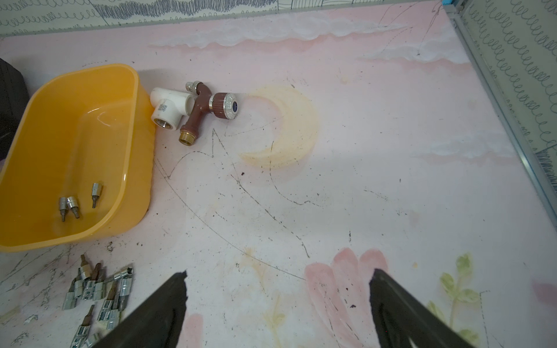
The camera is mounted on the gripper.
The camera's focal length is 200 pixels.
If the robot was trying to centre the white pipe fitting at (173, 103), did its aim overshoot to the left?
No
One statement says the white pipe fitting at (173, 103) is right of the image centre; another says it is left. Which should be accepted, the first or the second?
The second
